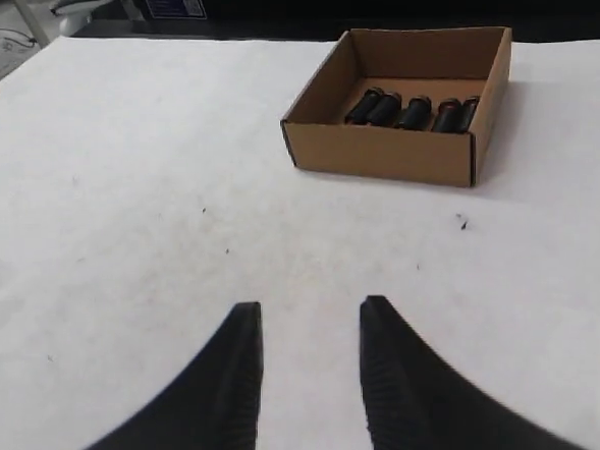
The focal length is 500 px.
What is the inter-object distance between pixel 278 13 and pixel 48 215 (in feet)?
1.39

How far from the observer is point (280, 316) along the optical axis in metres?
0.30

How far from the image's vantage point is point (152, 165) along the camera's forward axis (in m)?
0.43

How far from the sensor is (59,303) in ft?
1.12

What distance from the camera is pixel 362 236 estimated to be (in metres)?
0.32

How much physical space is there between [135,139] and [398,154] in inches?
9.90

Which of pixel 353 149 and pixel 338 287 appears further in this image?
pixel 353 149

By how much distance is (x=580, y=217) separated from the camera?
295 mm

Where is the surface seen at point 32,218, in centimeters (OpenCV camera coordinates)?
(-21.9, -0.6, 41.6)

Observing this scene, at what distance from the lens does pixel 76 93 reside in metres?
0.56

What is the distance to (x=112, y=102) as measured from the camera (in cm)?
52.8

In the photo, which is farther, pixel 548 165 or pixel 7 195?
pixel 7 195

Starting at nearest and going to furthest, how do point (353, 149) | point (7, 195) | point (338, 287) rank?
point (338, 287)
point (353, 149)
point (7, 195)

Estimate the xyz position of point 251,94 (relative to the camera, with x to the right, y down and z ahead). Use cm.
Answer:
(-4.7, -12.7, 47.8)

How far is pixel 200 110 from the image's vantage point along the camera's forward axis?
1.559 ft

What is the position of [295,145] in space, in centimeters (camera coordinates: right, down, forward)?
(-0.3, -6.1, 37.8)

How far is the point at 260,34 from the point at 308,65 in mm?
152

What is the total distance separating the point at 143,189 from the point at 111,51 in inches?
12.09

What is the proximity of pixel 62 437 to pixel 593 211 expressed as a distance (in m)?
0.33

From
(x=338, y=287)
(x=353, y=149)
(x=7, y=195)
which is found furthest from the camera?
(x=7, y=195)

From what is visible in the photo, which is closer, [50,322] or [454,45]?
[50,322]

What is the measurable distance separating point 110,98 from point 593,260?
477mm

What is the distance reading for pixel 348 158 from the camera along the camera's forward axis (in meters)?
0.37
